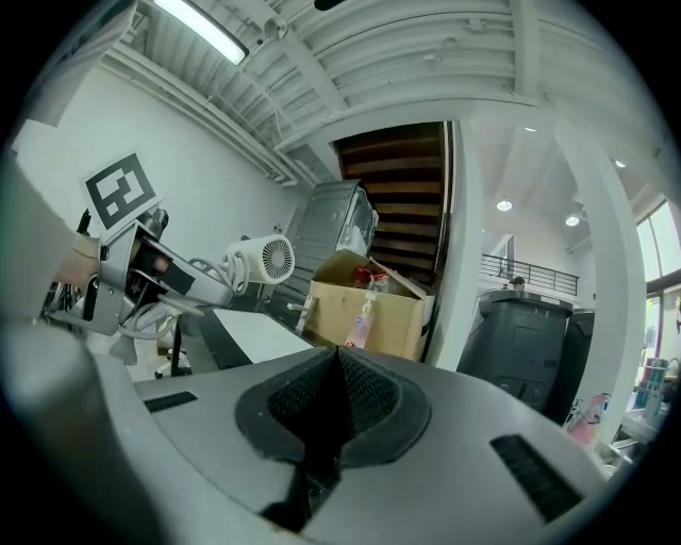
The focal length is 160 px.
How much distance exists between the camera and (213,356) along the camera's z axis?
10.70 inches

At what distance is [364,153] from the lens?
1.671 m

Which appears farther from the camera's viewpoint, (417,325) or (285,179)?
(285,179)

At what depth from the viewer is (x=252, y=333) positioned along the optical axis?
501 mm

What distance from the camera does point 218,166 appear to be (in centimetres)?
173.8

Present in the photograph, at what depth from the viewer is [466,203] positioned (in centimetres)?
73.6

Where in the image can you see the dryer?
[262,260]

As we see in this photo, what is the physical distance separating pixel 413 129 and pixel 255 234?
2.639 metres

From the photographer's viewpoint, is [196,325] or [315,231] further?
[315,231]

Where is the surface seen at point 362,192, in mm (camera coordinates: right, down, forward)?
(191, -669, 1307)

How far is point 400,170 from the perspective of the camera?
1592 mm

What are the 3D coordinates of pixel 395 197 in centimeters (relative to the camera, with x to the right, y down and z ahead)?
(68.9, -90.1, 185.9)

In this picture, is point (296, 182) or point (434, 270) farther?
point (296, 182)

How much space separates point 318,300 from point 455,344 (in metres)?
0.680

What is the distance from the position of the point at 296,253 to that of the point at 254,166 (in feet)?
6.830

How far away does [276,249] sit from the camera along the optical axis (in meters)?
0.214

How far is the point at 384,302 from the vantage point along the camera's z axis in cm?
57.5

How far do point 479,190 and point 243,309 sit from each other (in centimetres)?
144.9
